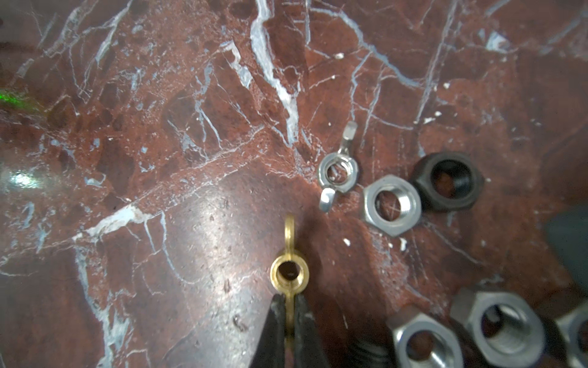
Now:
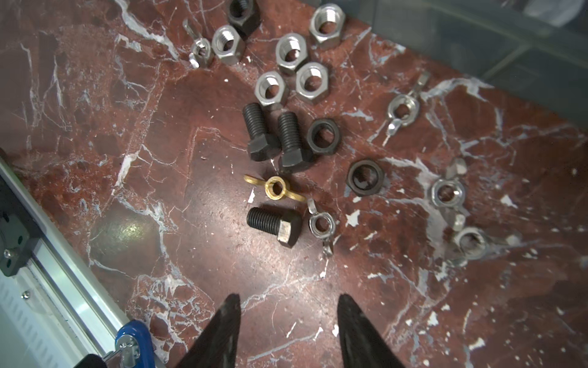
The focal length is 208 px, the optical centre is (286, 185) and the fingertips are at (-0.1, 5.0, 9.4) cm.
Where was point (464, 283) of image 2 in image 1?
out of view
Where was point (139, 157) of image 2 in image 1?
[146, 224]
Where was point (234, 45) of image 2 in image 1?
[402, 222]
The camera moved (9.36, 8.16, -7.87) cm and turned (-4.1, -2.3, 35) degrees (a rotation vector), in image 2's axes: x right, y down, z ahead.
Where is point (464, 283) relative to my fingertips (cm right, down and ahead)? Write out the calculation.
In image 1: out of view, so can't triangulate
Depth by eye ≈ 13.8 cm
Right of the camera ≈ 11.9 cm
Down from the camera ≈ 6.1 cm
Offset = (right, down, depth) - fingertips = (11.9, 6.1, 13.8) - (-0.1, 5.0, 9.4) = (12.0, 1.1, 4.4) cm
Between the fingers? no
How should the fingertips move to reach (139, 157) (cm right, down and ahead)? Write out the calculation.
In image 1: (146, 224)
Lens distortion: small
With the camera's turn undone = (146, 224) rotated by (4.1, 2.3, -35) degrees = (201, 276)
Shift in y = 276 - 157 = 119 px
Pixels from centre = 276 - 185 = 91 px
Depth = (focal length · move down - pixels from centre · move ahead) / shift = (208 · 8.16 - 91 · (-7.87)) / 119 = (1697.28 - (-716.17)) / 119 = 2413.45 / 119 = 20.3 cm
Right of the camera = (x - centre x) · depth / focal length = (139 - 286) · 20.3 / 208 = -14.3 cm
Down from the camera = (y - centre y) · depth / focal length = (157 - 185) · 20.3 / 208 = -2.7 cm
Offset = (right, down, depth) - fingertips = (-14.3, -2.7, 20.3) - (-0.1, 5.0, 9.4) = (-14.2, -7.7, 10.9) cm
Between the fingers? no
